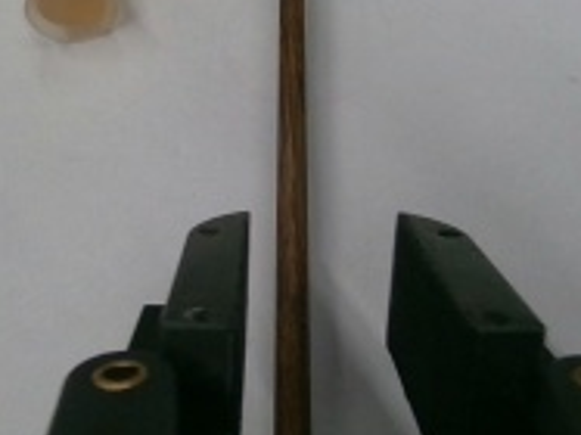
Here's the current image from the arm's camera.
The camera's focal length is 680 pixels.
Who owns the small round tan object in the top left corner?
I can't tell from the photo who owns it.

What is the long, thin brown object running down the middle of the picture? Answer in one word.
Stick

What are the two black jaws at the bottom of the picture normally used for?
They are used for gripping and holding things.

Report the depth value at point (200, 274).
3.3 inches

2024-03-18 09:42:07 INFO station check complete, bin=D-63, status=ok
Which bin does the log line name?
The log line names bin D-63.

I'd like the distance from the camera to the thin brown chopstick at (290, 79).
6.0 inches

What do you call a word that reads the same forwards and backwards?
A palindrome

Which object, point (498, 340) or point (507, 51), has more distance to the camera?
point (507, 51)

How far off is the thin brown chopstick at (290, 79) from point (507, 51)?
1.9 inches

